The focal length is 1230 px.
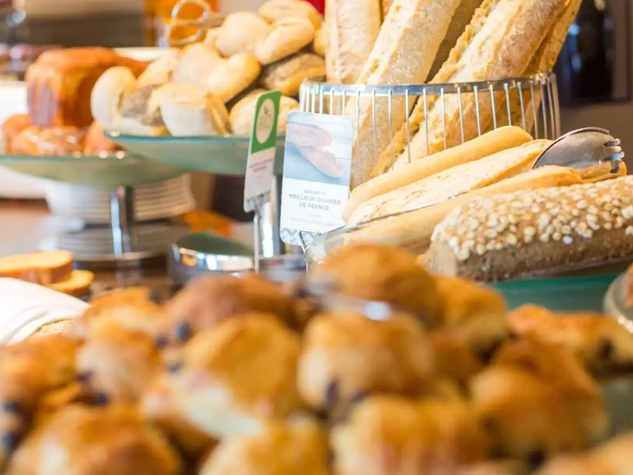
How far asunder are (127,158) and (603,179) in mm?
998

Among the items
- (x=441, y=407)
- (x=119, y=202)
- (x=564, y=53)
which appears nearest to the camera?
(x=441, y=407)

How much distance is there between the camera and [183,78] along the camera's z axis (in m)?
1.82

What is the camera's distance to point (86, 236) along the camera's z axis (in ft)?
7.13

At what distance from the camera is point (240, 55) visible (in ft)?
5.65

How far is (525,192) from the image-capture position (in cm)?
102

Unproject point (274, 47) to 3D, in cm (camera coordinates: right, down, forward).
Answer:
(-6, -26, 169)

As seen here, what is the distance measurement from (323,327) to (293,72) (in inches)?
45.0

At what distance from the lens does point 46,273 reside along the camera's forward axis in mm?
1760

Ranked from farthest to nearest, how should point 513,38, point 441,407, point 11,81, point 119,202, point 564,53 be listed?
point 564,53 → point 11,81 → point 119,202 → point 513,38 → point 441,407

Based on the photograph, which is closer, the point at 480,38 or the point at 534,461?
the point at 534,461

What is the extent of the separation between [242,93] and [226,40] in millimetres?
159

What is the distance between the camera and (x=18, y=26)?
5429mm

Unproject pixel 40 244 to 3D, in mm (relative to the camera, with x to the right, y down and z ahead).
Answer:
(-481, 11, 2198)

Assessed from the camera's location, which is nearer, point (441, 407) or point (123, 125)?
point (441, 407)

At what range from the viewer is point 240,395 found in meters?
0.55

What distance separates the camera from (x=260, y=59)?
1.71 meters

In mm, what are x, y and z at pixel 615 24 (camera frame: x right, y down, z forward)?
(1058, -755, 4278)

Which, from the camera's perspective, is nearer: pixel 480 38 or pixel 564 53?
pixel 480 38

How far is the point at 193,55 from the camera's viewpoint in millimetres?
1831

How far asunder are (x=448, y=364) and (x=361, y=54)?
93 cm

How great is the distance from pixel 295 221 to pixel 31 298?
315mm

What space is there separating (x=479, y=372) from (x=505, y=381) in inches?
1.6
